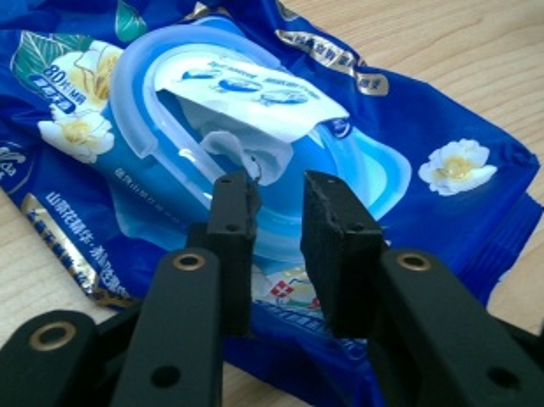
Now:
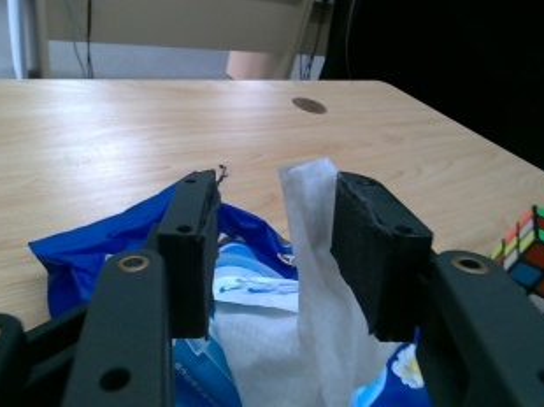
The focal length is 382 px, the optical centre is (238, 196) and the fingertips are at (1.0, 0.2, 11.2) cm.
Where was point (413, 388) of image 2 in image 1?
[441, 196]
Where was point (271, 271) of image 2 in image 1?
[265, 53]
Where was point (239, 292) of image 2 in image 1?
[206, 85]
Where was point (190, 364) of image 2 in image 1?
[135, 169]
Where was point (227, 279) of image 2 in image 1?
[196, 62]
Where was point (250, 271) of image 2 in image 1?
[232, 52]
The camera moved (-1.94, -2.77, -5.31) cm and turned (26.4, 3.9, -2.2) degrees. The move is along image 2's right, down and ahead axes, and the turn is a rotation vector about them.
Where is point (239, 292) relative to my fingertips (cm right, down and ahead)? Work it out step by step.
In image 1: (206, 85)
Lens distortion: small
Corrected for the turn = (206, 85) rotated by (-26.4, -3.9, 2.2) degrees = (181, 263)
Disparity in x = 181 - 239 = -58 px
Pixels from centre = 181 - 238 = -57 px
Depth = (focal length * move right - pixels from centre * move ahead) / disparity = (382 * (-1.94) - (-57) * (-5.31)) / (-58) = (-741.08 - 302.67) / (-58) = -1043.75 / (-58) = 18.0 cm
Right of the camera = (x - centre x) * depth / focal length = (239 - 238) * 18.0 / 382 = 0.0 cm
Down from the camera = (y - centre y) * depth / focal length = (292 - 196) * 18.0 / 382 = 4.5 cm
Offset = (right, down, depth) - fingertips = (0.0, 4.5, 18.0) - (1.0, 0.2, 11.2) = (-1.0, 4.3, 6.8) cm
If I closed now, would that point be between the fingertips? no
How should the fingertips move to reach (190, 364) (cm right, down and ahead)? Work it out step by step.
In image 1: (135, 169)
Lens distortion: small
Corrected for the turn = (135, 169) rotated by (-26.4, -3.9, 2.2) degrees = (95, 349)
Disparity in x = 95 - 190 = -95 px
Pixels from centre = 95 - 238 = -143 px
Depth = (focal length * move right - pixels from centre * move ahead) / disparity = (382 * (-1.94) - (-143) * (-5.31)) / (-95) = (-741.08 - 759.33) / (-95) = -1500.41 / (-95) = 15.8 cm
Right of the camera = (x - centre x) * depth / focal length = (190 - 238) * 15.8 / 382 = -2.0 cm
Down from the camera = (y - centre y) * depth / focal length = (364 - 196) * 15.8 / 382 = 6.9 cm
Offset = (right, down, depth) - fingertips = (-2.0, 6.9, 15.8) - (1.0, 0.2, 11.2) = (-3.0, 6.7, 4.6) cm
If I closed now, would that point be between the fingertips? no
